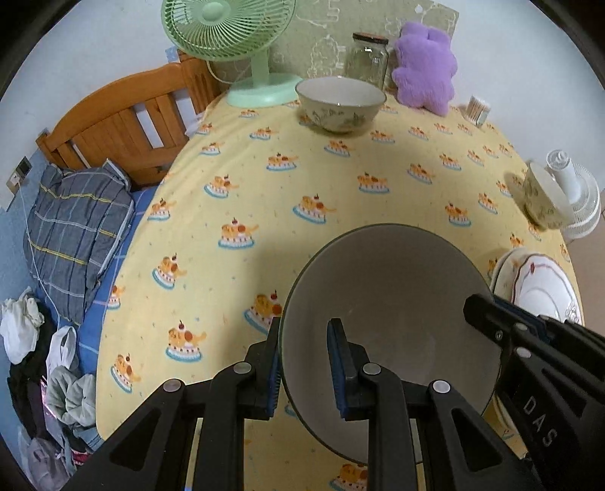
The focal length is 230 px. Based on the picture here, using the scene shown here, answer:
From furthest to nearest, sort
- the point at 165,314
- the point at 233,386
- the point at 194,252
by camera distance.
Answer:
the point at 194,252 → the point at 165,314 → the point at 233,386

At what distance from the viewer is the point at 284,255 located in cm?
21.7

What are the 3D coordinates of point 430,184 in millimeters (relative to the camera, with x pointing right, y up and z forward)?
(167, 105, 263)

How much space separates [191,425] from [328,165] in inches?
11.25

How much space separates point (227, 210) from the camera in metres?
0.240

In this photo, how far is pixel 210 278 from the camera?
8.10 inches

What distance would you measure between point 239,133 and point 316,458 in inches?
16.14

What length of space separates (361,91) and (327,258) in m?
0.318

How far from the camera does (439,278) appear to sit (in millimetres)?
125

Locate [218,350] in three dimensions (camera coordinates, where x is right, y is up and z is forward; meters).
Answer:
(-0.073, -0.073, 0.177)

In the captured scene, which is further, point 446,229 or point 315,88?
point 315,88

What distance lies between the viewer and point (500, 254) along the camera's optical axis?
8.54 inches

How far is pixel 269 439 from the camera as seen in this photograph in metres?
0.145

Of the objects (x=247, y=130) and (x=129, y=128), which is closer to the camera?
(x=247, y=130)

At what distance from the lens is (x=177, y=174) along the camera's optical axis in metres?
0.268

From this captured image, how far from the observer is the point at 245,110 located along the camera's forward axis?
346 mm

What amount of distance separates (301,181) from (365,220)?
8.8 cm

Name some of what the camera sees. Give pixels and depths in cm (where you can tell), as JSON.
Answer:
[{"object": "wooden bed", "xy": [125, 117]}, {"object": "large grey bowl", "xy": [385, 302], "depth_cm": 14.3}]
